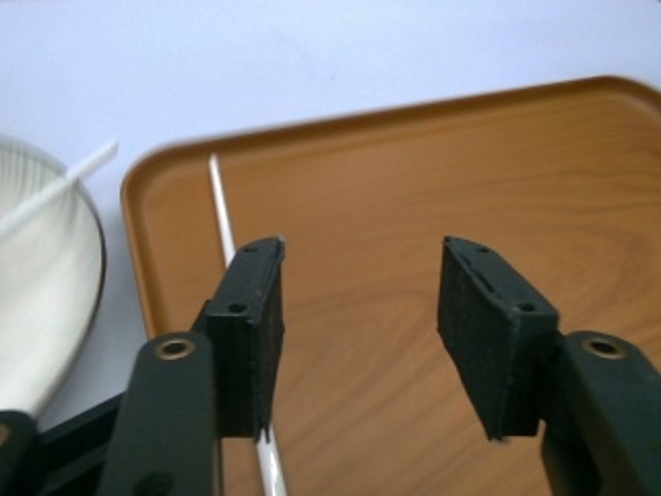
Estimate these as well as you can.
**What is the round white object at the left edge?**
It looks like a white plate or shallow bowl with a dark rim.

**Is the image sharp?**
No, it is somewhat soft and blurry.

**Find the distance between the spot at pixel x=25, y=352 and the camera. [inches] Just the number.**
6.3

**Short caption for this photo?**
Gripper above a wooden tray

**Q: distance between the point at x=34, y=319 and the tray at x=498, y=187? [inches] Just the number.**
9.4

